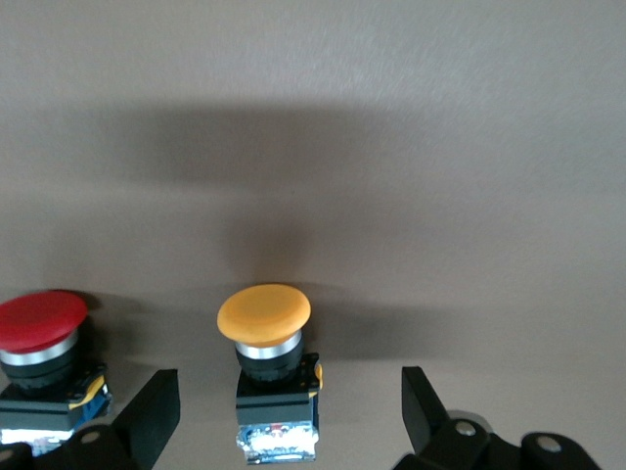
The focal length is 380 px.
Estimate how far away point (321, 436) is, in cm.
20.7
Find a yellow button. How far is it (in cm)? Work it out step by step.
Location: (259, 317)
Opposite edges: (218, 315), (309, 315)
Apparent size = 309 - 218 = 91 px
Physical size ≈ 3.9 cm
Depth = focal length · physical size / apparent size = 380 · 3.9 / 91 = 16.3 cm
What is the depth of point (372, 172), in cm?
16.1
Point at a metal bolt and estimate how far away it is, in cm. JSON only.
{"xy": [464, 428], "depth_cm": 10.2}
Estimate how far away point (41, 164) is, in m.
0.161
